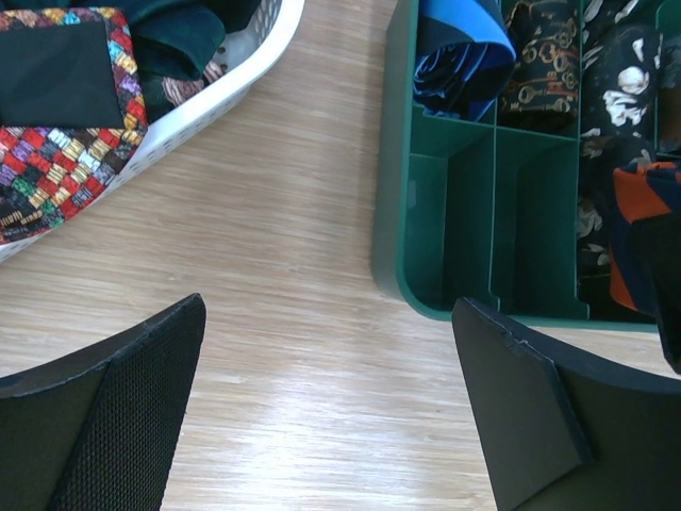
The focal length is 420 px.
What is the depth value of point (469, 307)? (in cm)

13.7 cm

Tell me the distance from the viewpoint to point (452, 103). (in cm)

28.5 cm

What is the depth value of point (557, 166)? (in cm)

27.9 cm

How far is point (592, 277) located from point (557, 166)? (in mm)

78 mm

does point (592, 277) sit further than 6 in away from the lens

yes

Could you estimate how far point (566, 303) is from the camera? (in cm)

26.1 cm

